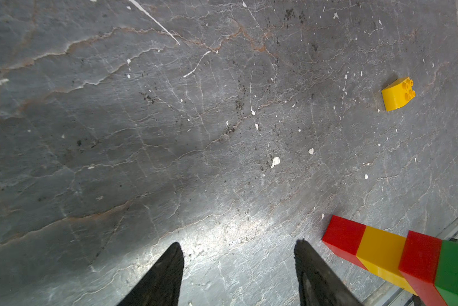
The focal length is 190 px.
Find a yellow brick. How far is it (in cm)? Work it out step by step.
Position in the image: (379, 252)
Edges: (382, 278), (403, 237)
Size in pixels = √((403 - 382)² + (278 - 237)²) = 46 px
Real size ≈ 3.9 cm
Depth = focal length · real size / size in pixels = 190 · 3.9 / 46 = 16.1 cm
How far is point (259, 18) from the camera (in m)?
0.179
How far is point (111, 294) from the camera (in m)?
0.118
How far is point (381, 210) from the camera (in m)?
0.270
